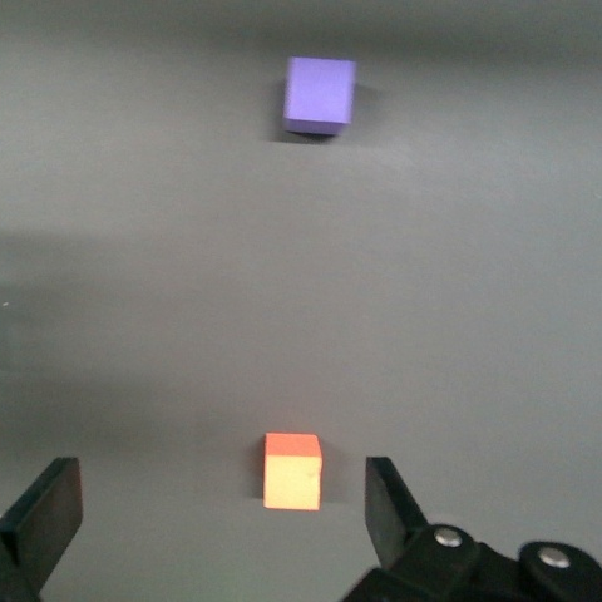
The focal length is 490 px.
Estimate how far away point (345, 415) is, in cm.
58.5
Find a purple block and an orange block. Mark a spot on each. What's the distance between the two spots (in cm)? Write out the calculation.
Purple block: at (320, 94), depth ~ 48.6 cm
Orange block: at (292, 470), depth ~ 53.4 cm
Difference across the image ~ 39.5 cm
Depth difference = 53.4 - 48.6 = 4.8 cm
Distance = sqrt(difference across the image**2 + depth difference**2) = sqrt(39.5**2 + 4.8**2) = 39.8 cm
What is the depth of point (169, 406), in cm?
59.3
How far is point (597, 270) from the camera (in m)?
0.55
